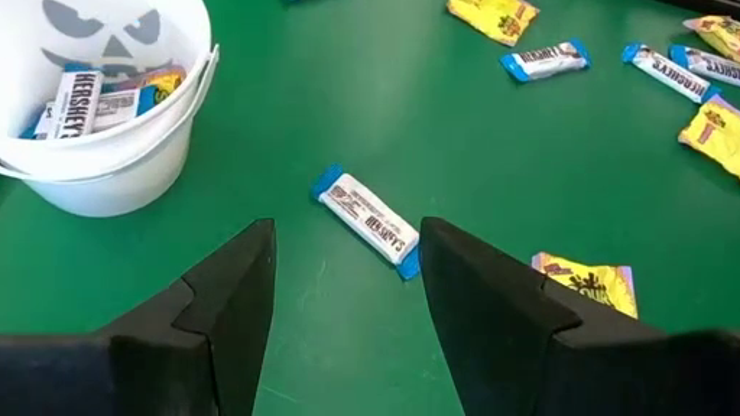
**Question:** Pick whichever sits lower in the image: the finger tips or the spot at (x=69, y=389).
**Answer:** The spot at (x=69, y=389).

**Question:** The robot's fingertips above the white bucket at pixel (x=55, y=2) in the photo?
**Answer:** No.

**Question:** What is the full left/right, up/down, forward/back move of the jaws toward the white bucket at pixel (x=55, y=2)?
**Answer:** Left by 173 millimeters, up by 49 millimeters, forward by 213 millimeters.

